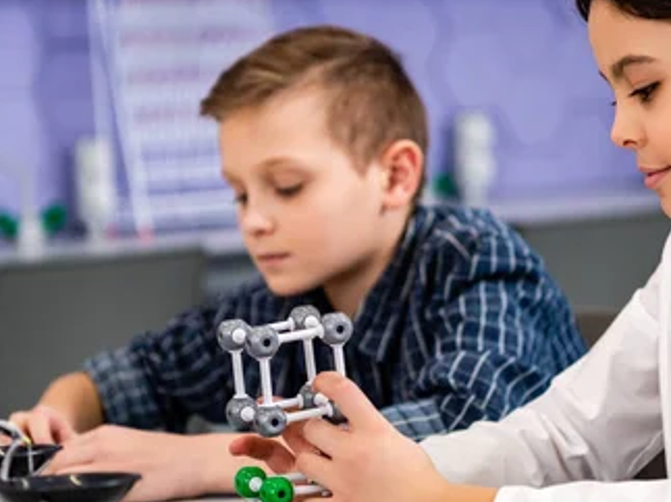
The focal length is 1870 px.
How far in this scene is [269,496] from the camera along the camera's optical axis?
1143mm

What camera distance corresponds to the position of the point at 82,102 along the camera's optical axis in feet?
13.0

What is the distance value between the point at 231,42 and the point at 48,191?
0.51 m

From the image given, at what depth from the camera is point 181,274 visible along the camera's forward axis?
3022 mm

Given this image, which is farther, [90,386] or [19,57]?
[19,57]

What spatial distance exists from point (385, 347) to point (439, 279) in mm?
93

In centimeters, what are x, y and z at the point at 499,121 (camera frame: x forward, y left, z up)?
(446, -39, 31)

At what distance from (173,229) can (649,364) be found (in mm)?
2556

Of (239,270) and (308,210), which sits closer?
(308,210)

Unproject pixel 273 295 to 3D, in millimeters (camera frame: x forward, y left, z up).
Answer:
(2055, 68, -49)

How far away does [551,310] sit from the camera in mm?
1843

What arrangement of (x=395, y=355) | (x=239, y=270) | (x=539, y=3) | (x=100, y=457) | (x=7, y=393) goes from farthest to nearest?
(x=539, y=3) → (x=239, y=270) → (x=7, y=393) → (x=395, y=355) → (x=100, y=457)

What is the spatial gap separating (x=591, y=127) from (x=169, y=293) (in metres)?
1.86

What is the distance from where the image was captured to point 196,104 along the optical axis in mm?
4003

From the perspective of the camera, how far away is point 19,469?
107 cm

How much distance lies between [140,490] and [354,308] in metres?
0.58

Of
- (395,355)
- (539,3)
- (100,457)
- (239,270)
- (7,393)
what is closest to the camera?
(100,457)

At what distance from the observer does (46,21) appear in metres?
3.91

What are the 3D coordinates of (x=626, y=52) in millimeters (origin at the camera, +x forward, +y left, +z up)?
(1285, -201, 137)

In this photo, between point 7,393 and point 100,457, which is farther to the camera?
point 7,393

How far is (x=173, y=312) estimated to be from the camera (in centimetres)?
300

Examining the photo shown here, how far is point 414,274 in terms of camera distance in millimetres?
1893

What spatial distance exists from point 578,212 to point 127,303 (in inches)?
46.7
